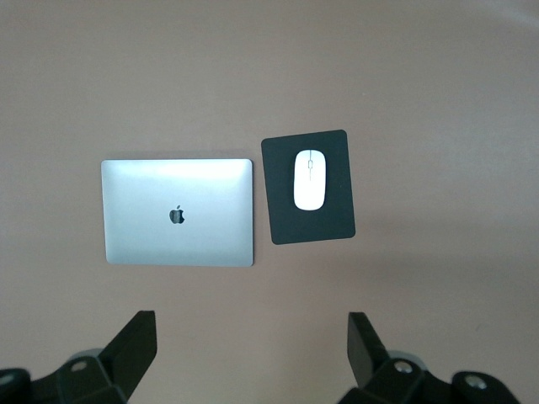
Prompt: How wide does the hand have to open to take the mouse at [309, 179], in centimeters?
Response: 5.8

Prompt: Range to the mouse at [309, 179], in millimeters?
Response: 612

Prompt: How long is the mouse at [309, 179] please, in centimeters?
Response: 11.2

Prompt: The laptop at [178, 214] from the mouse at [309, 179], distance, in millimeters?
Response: 265

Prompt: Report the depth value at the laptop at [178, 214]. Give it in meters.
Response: 0.646

